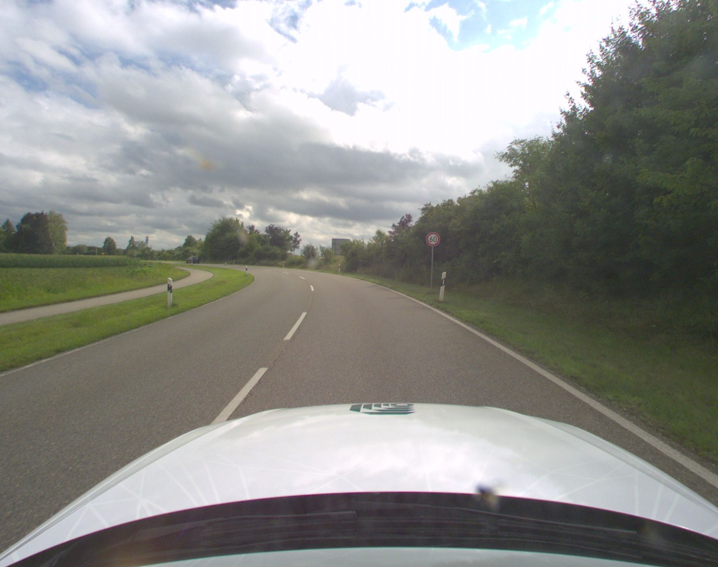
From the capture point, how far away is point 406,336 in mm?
7573

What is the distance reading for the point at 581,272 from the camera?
1162 centimetres

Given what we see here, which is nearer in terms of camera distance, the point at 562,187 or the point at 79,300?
the point at 562,187

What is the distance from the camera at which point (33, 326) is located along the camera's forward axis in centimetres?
1062

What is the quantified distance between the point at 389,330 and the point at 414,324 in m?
0.88

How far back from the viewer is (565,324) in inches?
365

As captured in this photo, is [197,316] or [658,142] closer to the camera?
[658,142]

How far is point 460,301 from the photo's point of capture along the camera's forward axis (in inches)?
537

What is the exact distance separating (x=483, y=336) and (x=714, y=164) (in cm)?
473

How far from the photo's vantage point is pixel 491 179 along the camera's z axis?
56.0 feet

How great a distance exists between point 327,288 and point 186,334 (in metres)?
11.6

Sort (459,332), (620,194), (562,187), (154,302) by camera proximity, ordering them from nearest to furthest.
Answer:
(459,332)
(620,194)
(562,187)
(154,302)

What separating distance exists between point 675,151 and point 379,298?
9.99 meters

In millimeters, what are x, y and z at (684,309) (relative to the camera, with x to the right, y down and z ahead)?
(6834, 543, 7881)

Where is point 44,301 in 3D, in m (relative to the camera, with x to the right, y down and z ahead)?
(-12.53, 0.65, 16.32)

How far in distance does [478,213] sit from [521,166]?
2.83m

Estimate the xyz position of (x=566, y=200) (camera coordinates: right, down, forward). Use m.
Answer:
(5.39, -2.12, 9.68)

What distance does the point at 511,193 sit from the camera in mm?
16435

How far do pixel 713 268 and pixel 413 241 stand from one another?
2137 centimetres

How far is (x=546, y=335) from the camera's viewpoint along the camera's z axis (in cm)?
760

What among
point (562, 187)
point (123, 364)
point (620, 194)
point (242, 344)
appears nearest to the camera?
point (123, 364)

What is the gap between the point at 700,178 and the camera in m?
6.13

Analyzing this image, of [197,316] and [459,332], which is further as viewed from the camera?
[197,316]
